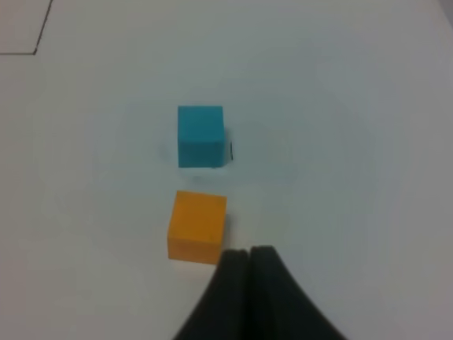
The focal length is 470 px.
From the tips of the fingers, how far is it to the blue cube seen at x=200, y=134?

Around 29.3 cm to the blue cube seen at x=200, y=134.

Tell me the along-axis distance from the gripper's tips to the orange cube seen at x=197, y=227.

Roughly 20.8 cm ahead of the tips.

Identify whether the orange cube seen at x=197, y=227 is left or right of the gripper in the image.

For the orange cube seen at x=197, y=227, it's left.

